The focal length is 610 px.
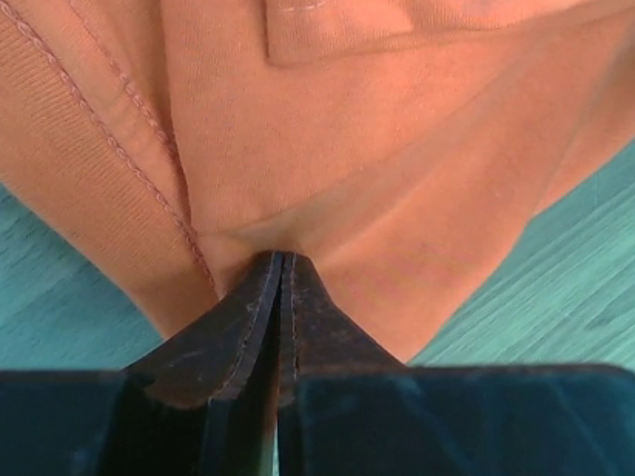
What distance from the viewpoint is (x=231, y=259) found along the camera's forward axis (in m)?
0.13

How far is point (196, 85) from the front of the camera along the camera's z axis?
11.2 cm

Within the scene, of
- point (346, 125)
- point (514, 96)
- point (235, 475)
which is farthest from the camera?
point (514, 96)

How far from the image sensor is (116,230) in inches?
4.70

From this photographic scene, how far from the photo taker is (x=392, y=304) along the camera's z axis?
0.510 feet

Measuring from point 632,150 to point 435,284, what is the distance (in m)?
0.09

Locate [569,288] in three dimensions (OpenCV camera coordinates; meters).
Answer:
(0.089, 0.018, 0.215)

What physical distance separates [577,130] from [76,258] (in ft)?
0.42

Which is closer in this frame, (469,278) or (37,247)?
(37,247)

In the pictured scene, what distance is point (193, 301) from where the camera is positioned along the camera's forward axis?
139 mm

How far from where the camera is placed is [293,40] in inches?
4.30

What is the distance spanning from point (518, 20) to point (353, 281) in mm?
71

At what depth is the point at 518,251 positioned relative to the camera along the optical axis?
0.19m

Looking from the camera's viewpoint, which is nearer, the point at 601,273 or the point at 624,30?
the point at 624,30

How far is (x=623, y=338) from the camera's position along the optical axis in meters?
0.25

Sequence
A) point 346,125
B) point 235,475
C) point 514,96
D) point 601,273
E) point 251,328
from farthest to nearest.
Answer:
point 601,273 > point 514,96 > point 346,125 > point 251,328 > point 235,475

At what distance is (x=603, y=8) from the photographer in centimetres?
13.1

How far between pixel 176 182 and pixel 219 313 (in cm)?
3.5

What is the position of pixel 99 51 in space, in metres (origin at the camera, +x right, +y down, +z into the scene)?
(-0.037, -0.032, 0.100)

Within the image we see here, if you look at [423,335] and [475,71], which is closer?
[475,71]

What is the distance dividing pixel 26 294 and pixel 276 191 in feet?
0.20

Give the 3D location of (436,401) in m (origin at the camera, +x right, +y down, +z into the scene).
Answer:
(0.006, 0.009, 0.034)

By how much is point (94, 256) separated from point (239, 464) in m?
0.07
